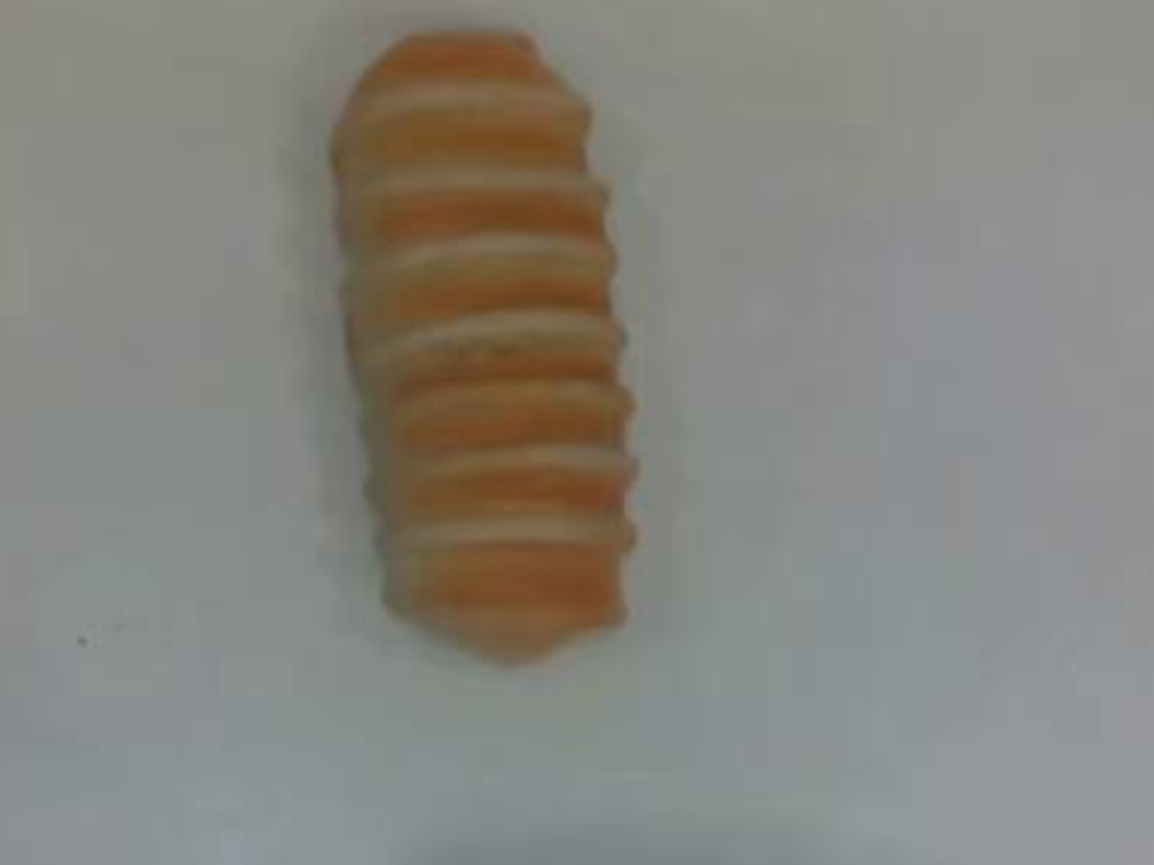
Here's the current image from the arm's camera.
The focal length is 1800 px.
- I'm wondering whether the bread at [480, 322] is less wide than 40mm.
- nope
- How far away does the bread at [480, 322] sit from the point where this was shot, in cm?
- I'd estimate 39.6cm.
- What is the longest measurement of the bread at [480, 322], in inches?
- It comes to about 5.6in.
